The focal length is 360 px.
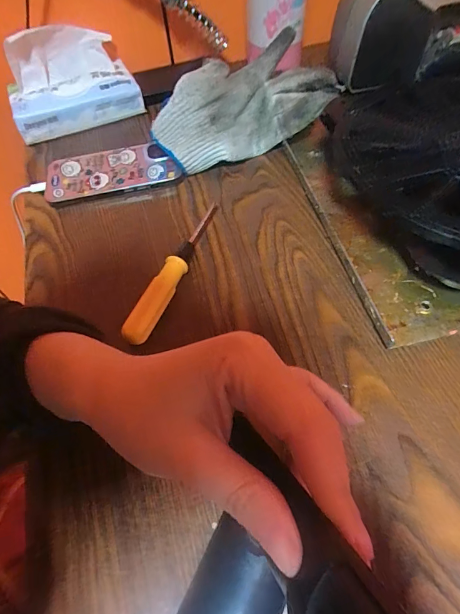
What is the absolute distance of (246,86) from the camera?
0.36 metres

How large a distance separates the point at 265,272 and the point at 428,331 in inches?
5.22

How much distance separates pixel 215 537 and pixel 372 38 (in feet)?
1.53

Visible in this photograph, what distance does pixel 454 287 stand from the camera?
0.928 ft

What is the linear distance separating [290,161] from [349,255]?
0.428 ft

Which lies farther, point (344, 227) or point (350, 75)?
point (350, 75)

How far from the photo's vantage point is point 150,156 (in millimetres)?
378

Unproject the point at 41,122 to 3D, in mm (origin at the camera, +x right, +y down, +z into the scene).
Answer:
(-216, -212, 415)

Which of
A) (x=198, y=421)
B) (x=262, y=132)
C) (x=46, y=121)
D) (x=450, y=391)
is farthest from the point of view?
(x=46, y=121)

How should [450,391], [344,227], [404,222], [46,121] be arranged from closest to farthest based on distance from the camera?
[450,391] < [404,222] < [344,227] < [46,121]

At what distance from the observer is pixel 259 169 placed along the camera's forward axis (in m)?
0.38

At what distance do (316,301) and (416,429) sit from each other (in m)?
0.12

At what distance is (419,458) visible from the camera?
8.99 inches

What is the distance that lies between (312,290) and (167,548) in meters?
0.21

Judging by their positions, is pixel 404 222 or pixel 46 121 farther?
pixel 46 121

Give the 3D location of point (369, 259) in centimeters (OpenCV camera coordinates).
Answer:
(11.7, -4.0, 30.6)

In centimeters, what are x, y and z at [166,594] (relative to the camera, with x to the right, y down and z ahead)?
(-3.5, 15.9, 20.0)

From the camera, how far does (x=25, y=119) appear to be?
404 mm

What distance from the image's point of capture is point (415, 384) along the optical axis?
0.25m

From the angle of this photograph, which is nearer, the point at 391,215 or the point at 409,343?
the point at 409,343

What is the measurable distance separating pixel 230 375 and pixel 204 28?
1.436 ft

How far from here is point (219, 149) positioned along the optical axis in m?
0.37

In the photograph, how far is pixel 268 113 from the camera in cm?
36.9
